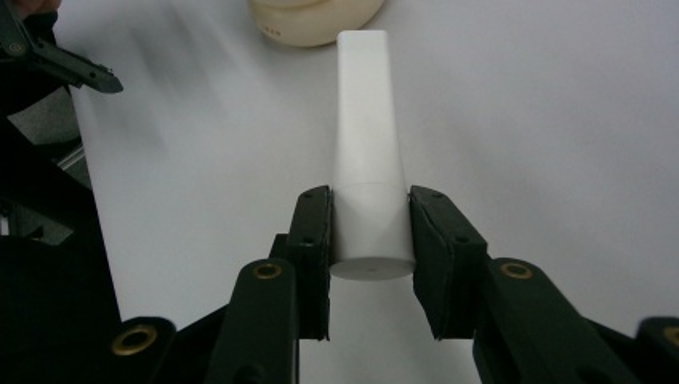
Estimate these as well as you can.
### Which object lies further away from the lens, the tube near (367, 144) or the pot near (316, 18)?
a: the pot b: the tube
a

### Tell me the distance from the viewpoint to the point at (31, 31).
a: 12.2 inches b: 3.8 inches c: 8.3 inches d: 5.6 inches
c

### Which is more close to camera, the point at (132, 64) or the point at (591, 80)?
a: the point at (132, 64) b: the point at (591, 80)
b

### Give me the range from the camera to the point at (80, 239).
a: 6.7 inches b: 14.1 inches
b

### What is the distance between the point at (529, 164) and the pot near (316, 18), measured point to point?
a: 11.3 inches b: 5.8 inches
b

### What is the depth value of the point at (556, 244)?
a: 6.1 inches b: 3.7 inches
a

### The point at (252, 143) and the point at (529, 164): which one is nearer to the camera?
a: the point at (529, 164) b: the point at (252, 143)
a

